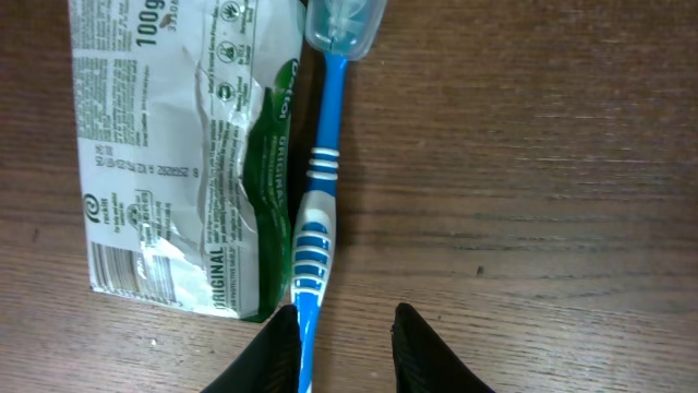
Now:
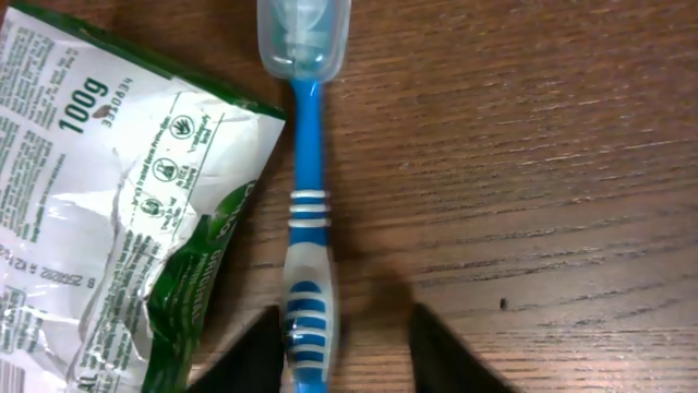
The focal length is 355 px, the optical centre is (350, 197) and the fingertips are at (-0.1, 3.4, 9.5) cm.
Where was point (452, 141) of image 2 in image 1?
[464, 130]
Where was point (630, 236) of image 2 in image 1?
[593, 233]
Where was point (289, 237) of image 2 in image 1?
[306, 185]
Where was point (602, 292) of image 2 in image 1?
[561, 274]
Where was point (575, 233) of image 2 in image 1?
[549, 223]
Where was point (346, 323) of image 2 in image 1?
[346, 266]
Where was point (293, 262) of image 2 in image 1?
[307, 206]
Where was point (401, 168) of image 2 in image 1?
[418, 145]
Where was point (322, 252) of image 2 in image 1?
[331, 201]
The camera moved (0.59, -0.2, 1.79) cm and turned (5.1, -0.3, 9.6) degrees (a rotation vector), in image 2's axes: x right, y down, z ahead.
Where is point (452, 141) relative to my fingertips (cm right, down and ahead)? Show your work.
In image 1: (464, 130)
Lens distortion: small
Corrected for the turn = (464, 130) rotated by (-5.1, 0.3, -9.6) degrees = (454, 144)
Disparity in y = 144 - 141 = 3 px, too small to triangulate
Depth ≈ 9.0 cm
Right of the camera = (x - centre x) × depth / focal length = (452 - 350) × 9.0 / 355 = 2.6 cm
Down from the camera = (y - centre y) × depth / focal length = (141 - 197) × 9.0 / 355 = -1.4 cm
Offset = (right, down, depth) - fingertips = (2.6, -1.4, 9.0) - (-0.1, 3.4, 9.5) = (2.7, -4.8, -0.5) cm
Between the fingers? no
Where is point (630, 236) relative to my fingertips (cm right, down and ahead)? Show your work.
In image 1: (593, 233)
Lens distortion: small
Corrected for the turn = (593, 233) rotated by (-5.1, 0.3, -9.6) degrees = (603, 223)
Disparity in x = 603 - 630 = -27 px
Pixels from centre = 603 - 350 = 253 px
Depth = (focal length × move right - pixels from centre × move ahead) / disparity = (355 × 0.59 - 253 × 1.79) / (-27) = (209.45 - 452.87) / (-27) = -243.42 / (-27) = 9.0 cm
Right of the camera = (x - centre x) × depth / focal length = (630 - 350) × 9.0 / 355 = 7.1 cm
Down from the camera = (y - centre y) × depth / focal length = (236 - 197) × 9.0 / 355 = 1.0 cm
Offset = (right, down, depth) - fingertips = (7.1, 1.0, 9.0) - (-0.1, 3.4, 9.5) = (7.2, -2.4, -0.5) cm
Between the fingers? no
